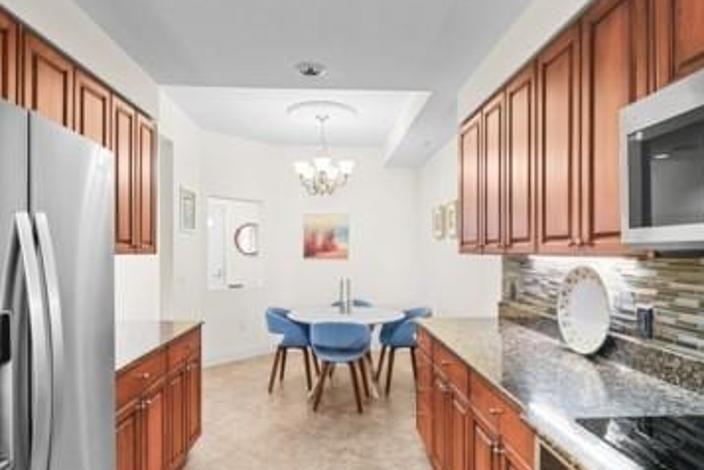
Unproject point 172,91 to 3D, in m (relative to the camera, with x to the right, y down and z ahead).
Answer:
(-1.63, -1.28, 4.39)

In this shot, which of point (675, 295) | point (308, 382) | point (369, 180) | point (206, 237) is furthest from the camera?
point (369, 180)

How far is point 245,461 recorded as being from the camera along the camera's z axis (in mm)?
3058

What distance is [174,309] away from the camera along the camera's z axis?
179 inches

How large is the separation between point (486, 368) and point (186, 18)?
2.17 m

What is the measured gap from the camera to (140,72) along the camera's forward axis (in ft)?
10.1

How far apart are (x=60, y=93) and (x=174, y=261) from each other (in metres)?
2.81

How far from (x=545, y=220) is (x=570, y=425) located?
41.9 inches

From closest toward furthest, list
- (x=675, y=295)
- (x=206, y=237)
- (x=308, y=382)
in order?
(x=675, y=295)
(x=308, y=382)
(x=206, y=237)

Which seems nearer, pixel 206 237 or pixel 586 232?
pixel 586 232

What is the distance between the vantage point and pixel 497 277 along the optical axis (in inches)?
150

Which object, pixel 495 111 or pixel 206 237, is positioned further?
pixel 206 237

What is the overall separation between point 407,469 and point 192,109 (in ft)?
12.7

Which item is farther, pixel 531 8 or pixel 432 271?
pixel 432 271

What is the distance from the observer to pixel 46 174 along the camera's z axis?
128cm

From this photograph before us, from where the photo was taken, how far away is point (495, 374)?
1768mm

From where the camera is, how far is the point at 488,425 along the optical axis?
180 cm

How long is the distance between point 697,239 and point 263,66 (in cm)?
260

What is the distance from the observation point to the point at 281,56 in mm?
2901

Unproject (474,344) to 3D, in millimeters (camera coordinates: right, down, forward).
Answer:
(599, 544, 2346)

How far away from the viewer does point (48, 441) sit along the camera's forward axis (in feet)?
3.90

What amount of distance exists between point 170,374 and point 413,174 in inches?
191

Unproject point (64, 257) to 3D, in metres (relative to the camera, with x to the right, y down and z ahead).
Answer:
(-0.82, 0.07, 1.36)
